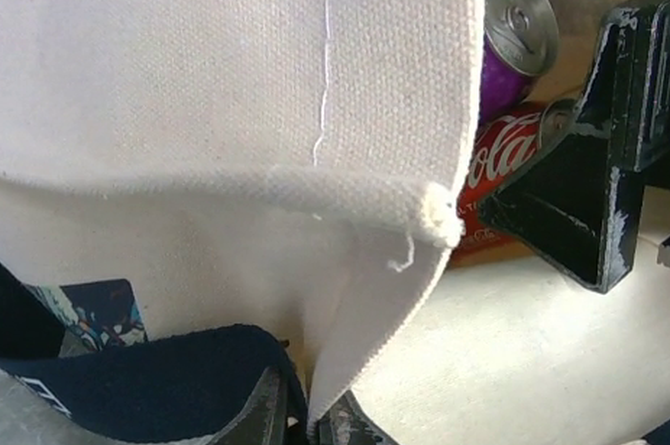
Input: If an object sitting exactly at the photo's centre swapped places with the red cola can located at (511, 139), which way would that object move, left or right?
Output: Right.
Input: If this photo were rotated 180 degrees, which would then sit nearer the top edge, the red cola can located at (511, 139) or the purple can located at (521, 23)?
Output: The red cola can.
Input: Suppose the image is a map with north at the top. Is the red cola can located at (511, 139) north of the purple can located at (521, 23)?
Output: No.
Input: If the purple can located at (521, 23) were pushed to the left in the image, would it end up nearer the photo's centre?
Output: Yes.
